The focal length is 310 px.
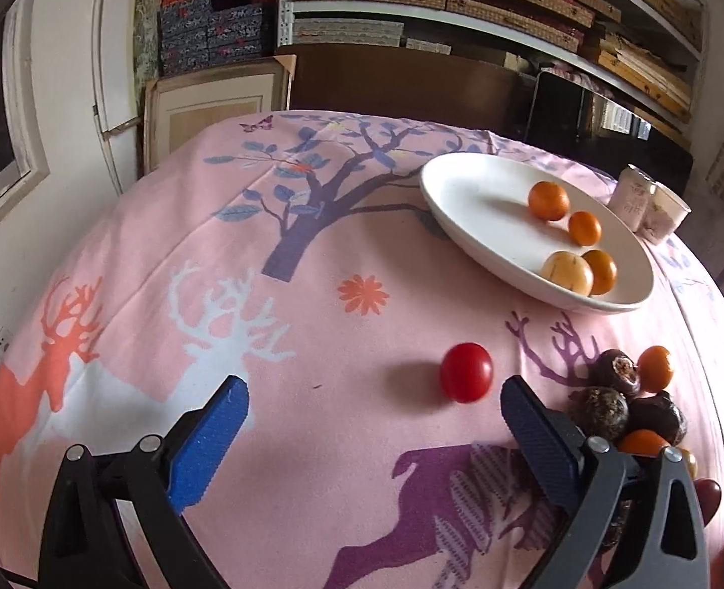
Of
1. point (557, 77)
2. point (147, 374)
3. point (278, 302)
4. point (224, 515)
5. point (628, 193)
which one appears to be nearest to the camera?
point (224, 515)

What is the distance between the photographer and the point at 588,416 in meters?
0.125

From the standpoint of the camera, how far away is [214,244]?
21.8 cm

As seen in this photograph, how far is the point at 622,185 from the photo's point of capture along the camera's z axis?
304 mm

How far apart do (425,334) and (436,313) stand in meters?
0.019

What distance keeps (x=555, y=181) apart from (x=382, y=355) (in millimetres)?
331

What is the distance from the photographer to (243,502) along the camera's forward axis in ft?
0.354

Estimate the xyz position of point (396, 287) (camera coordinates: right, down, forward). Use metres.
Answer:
(0.023, -0.004, 0.203)

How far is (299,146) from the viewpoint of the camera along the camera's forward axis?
0.373 meters

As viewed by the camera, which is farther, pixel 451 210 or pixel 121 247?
pixel 451 210

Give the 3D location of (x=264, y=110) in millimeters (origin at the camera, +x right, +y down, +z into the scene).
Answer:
(-352, -647, 916)

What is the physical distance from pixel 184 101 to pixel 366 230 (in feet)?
3.808

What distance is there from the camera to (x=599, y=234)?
237mm

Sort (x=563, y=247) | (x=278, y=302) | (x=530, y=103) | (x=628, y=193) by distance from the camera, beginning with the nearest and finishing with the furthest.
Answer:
(x=278, y=302) → (x=563, y=247) → (x=628, y=193) → (x=530, y=103)

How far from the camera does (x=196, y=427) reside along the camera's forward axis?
7.3 centimetres

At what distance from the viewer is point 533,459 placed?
0.076 metres

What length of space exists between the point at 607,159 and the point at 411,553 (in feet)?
4.495

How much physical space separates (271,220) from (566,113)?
111.9 centimetres

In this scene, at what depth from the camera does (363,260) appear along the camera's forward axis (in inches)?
8.66

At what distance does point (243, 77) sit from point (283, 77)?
153mm

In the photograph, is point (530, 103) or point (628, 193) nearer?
point (628, 193)

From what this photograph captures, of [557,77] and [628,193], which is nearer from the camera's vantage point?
[628,193]

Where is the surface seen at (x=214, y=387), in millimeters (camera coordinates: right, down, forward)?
(-78, 49, 144)
